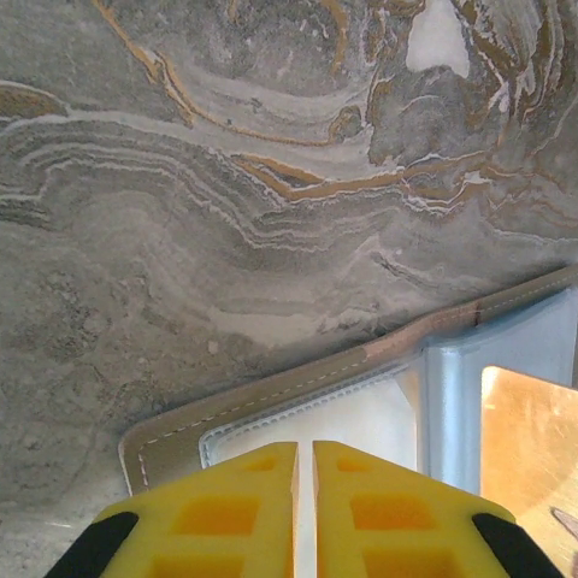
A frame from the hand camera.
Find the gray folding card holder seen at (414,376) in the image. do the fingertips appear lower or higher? lower
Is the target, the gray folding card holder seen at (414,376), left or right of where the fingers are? right
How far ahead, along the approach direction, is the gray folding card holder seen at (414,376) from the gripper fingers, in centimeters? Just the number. 3.9
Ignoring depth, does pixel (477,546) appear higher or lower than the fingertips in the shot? lower
